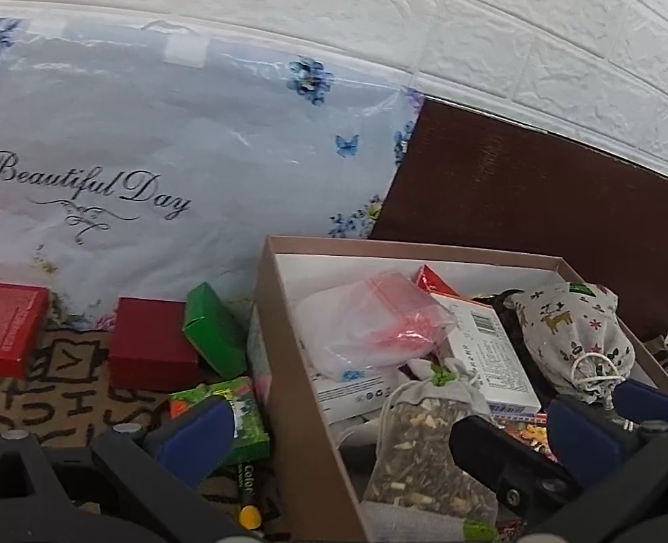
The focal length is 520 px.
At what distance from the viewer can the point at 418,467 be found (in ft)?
0.82

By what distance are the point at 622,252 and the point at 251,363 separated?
0.43 meters

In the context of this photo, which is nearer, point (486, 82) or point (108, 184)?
point (108, 184)

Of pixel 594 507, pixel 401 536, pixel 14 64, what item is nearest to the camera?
pixel 594 507

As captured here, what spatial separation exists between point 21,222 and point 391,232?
0.32 metres

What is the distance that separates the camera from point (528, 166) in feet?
1.47

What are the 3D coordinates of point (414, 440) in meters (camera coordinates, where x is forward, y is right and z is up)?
(0.262, 0.041, -0.090)

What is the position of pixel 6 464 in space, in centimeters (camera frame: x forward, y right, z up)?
(8.0, -6.5, -3.7)

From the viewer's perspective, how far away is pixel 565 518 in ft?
0.21

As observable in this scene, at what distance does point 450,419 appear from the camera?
270 mm

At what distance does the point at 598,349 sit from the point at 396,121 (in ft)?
0.77

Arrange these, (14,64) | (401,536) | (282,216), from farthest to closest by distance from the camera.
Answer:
(282,216)
(14,64)
(401,536)

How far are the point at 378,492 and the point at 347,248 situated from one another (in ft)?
0.71

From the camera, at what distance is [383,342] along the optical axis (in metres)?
0.33

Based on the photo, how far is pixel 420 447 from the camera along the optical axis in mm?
258

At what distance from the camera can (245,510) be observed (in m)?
0.31

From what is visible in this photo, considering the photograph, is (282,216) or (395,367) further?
(282,216)

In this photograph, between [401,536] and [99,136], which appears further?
[99,136]

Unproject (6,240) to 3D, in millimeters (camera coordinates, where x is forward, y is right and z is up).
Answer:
(376, -282, 27)

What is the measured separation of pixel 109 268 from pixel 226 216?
0.11 meters

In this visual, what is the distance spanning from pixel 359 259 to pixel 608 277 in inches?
12.74

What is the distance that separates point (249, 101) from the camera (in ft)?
1.19

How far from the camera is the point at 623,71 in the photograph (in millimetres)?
453
